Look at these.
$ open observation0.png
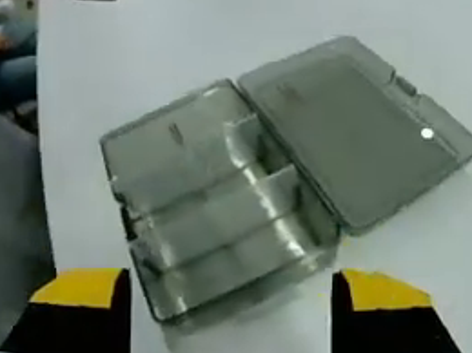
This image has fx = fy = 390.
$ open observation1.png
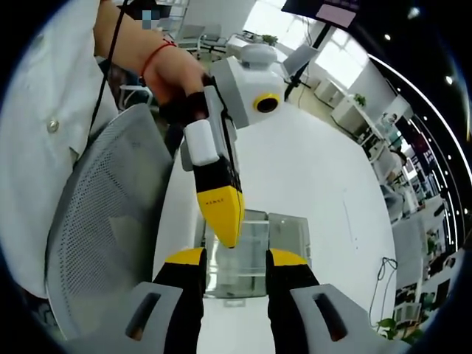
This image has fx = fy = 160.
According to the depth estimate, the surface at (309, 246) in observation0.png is 9.9 inches from the camera.
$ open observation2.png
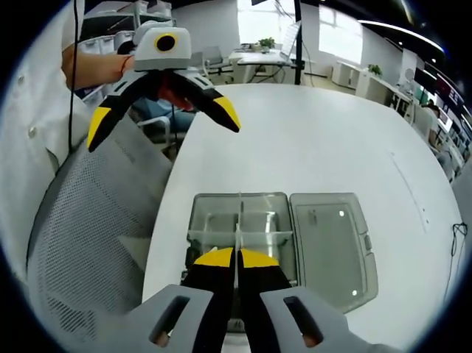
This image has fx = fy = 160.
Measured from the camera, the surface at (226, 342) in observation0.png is 9.0 inches away.
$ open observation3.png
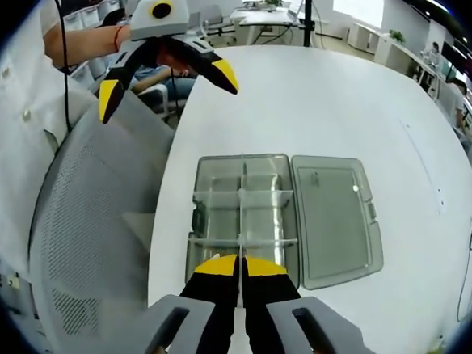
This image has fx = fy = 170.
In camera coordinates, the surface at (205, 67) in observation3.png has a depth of 6.7 inches.
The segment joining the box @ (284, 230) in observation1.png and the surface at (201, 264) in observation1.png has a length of 10.3 inches.
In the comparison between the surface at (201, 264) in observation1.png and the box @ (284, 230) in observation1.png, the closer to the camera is the surface at (201, 264) in observation1.png.
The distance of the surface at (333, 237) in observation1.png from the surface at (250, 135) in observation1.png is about 15.9 inches.
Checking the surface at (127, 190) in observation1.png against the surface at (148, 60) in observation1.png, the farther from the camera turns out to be the surface at (127, 190) in observation1.png.
